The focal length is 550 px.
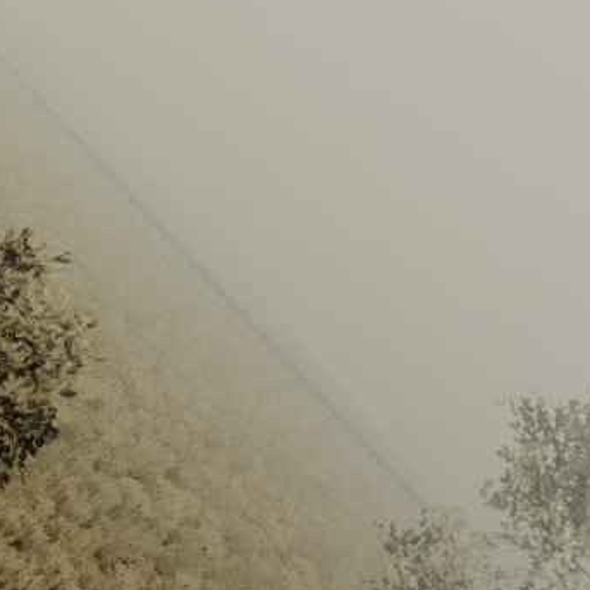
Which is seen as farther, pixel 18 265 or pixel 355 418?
pixel 355 418

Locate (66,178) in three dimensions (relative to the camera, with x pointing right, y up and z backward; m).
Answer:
(-8.84, 4.70, -23.06)

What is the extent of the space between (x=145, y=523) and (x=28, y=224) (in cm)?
912

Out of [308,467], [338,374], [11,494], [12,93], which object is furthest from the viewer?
[338,374]

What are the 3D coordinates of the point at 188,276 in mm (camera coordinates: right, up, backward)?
(-5219, 1051, -29165)

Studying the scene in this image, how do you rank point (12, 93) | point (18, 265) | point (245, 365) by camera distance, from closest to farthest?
point (18, 265)
point (245, 365)
point (12, 93)

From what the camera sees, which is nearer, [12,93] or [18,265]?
[18,265]

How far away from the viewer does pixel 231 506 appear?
13.4 m

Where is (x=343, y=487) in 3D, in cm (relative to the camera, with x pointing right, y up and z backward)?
(203, -749, -2213)

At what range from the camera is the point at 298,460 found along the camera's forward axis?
21153 millimetres

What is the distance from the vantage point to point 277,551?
14117mm

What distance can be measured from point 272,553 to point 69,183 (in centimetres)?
1653

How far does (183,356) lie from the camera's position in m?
18.9

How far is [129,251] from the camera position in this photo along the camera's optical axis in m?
23.9

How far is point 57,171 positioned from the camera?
22840 mm

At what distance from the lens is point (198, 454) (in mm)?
12883

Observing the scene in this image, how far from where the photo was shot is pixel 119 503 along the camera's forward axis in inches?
393

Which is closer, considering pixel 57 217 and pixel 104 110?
pixel 57 217

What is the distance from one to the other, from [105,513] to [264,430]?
424 inches
